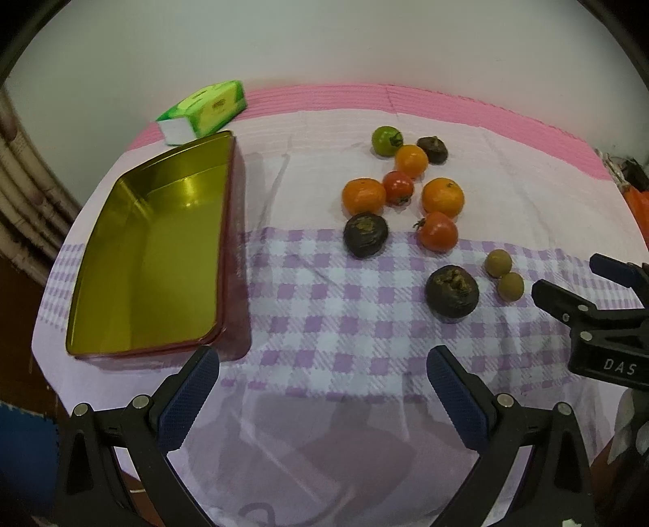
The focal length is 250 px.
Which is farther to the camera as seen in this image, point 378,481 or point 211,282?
point 211,282

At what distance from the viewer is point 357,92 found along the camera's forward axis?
0.37m

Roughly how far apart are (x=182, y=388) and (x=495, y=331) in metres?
0.20

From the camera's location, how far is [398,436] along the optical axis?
134 mm

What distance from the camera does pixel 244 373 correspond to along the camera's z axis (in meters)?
0.16

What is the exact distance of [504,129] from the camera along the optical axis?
0.30 meters

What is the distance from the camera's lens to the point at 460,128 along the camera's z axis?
0.30 meters

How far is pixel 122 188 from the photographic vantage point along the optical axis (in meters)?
0.24

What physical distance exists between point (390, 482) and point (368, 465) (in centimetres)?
2.1

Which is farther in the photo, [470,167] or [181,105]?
[181,105]

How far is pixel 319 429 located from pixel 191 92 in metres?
0.66

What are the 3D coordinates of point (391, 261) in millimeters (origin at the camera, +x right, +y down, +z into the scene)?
(55, -12, 194)

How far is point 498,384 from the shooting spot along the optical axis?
0.462ft

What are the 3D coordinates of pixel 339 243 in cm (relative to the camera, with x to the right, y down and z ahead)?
(1.4, -2.7, 20.6)

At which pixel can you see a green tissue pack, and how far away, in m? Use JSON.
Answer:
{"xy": [205, 110], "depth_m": 0.291}

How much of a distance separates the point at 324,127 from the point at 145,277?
291mm

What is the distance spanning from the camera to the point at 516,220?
0.21 meters

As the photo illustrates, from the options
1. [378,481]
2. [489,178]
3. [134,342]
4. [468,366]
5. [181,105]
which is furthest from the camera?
[181,105]

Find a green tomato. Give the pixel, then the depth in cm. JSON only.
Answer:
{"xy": [386, 140], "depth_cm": 24.0}

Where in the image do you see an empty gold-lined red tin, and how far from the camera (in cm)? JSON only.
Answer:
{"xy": [155, 260], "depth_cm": 21.7}
